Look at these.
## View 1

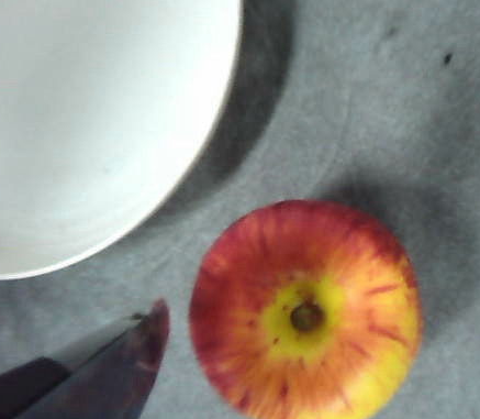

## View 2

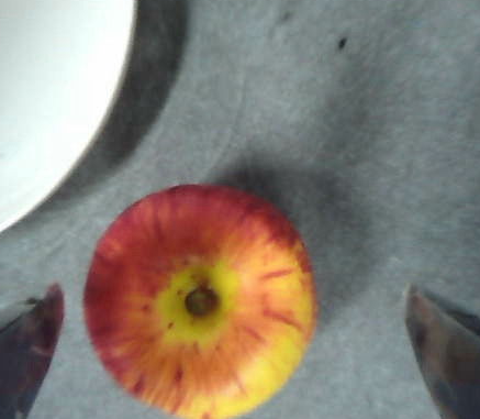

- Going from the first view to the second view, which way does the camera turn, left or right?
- right
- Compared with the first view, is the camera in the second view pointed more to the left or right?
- right
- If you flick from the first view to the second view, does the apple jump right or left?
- left
